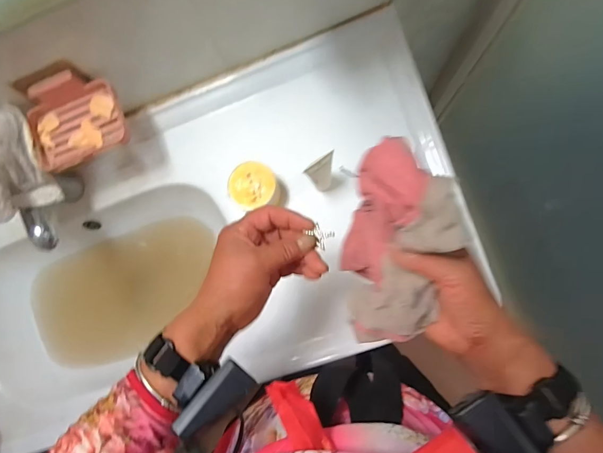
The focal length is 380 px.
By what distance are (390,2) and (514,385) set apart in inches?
20.84

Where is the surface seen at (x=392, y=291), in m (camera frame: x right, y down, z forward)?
(0.072, 0.054, 0.304)

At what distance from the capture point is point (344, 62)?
23.25 inches

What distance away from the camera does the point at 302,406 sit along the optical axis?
0.943 ft

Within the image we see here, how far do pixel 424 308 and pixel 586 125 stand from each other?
0.586 meters

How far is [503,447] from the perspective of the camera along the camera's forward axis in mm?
255

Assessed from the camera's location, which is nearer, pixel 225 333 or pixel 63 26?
pixel 225 333

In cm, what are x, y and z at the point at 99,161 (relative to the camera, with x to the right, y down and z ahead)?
(-34.1, -10.6, 62.6)

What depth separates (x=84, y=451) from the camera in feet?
0.864

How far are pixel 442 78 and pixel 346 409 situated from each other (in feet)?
2.452

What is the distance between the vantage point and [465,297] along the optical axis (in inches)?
10.93

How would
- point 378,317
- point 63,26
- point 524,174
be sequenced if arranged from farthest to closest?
point 524,174
point 63,26
point 378,317

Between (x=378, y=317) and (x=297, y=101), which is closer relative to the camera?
(x=378, y=317)

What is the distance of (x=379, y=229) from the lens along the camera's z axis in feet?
1.049

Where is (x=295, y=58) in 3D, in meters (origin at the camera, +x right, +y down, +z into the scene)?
(-0.012, -0.249, 0.593)

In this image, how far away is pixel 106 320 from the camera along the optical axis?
2.260 ft

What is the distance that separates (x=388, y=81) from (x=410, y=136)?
0.286 ft

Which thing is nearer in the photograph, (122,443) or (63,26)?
(122,443)

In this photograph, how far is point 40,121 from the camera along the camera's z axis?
506mm

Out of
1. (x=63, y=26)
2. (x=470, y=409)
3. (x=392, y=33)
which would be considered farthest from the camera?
(x=392, y=33)

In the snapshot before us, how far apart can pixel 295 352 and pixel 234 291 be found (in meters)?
0.299

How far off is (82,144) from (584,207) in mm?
800

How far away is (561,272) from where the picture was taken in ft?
2.320
